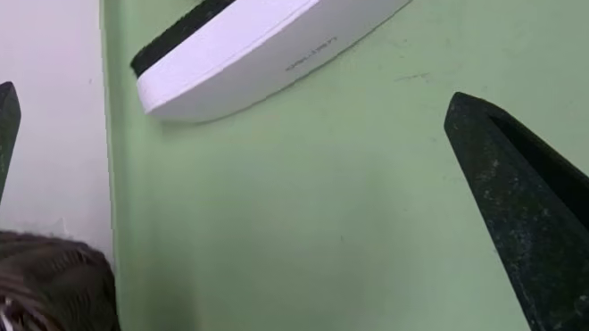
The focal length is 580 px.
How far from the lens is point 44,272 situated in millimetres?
246

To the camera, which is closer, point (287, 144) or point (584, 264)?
point (584, 264)

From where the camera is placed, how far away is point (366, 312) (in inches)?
10.77

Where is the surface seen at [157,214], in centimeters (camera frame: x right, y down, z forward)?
(-7.1, 2.5, 29.3)

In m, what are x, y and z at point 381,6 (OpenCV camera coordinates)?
(0.032, -0.060, 0.221)

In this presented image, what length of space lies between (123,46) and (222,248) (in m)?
0.112

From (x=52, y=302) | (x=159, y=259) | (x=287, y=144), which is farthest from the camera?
(x=159, y=259)

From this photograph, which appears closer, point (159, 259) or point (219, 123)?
point (219, 123)

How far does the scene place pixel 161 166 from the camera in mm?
286

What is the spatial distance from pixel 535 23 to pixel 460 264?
0.100 metres

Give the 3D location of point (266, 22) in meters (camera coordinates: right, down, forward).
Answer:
(-0.010, -0.048, 0.192)

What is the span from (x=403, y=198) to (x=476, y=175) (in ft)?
0.454

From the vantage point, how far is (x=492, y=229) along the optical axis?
0.115 meters

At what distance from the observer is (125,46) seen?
275 millimetres

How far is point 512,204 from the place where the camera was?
0.106 m

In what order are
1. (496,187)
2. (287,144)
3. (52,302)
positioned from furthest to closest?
(287,144), (52,302), (496,187)

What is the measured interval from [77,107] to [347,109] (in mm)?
144

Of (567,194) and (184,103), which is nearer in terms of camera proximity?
(567,194)

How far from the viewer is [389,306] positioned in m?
0.270

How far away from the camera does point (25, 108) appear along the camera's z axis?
30.4cm

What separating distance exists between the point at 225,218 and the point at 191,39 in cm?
10.7

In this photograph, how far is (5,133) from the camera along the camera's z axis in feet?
0.347
